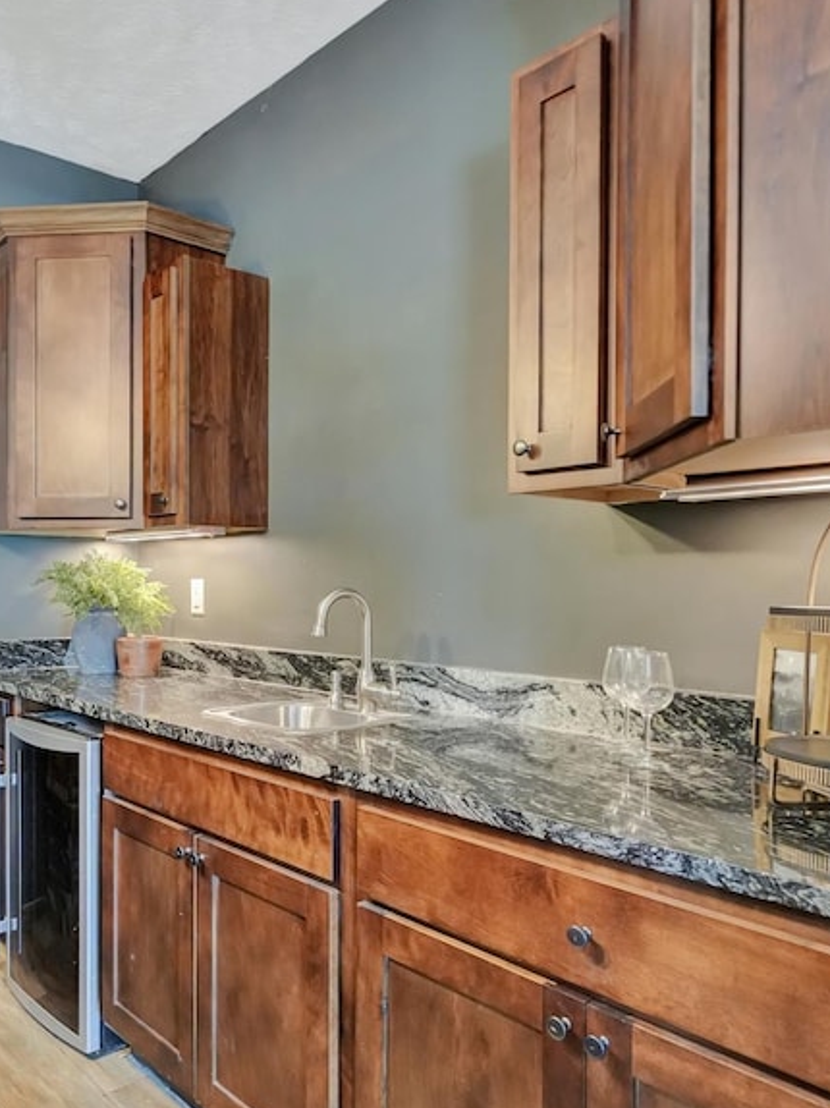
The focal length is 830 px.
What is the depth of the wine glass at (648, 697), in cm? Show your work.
Edges: (647, 650), (647, 746)
Physical size ~ 15.9 cm
Size in pixels = 746 - 650 = 96 px
Depth = focal length * physical size / size in pixels = 830 * 15.9 / 96 = 137.5 cm
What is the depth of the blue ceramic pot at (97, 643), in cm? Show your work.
Edges: (93, 610), (93, 678)
Physical size ~ 22.9 cm
Size in pixels = 678 - 610 = 68 px
Depth = focal length * physical size / size in pixels = 830 * 22.9 / 68 = 279.5 cm
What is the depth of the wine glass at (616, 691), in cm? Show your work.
Edges: (624, 648), (623, 737)
Physical size ~ 15.2 cm
Size in pixels = sqrt((624 - 623)**2 + (737 - 648)**2) = 89 px
Depth = focal length * physical size / size in pixels = 830 * 15.2 / 89 = 141.8 cm
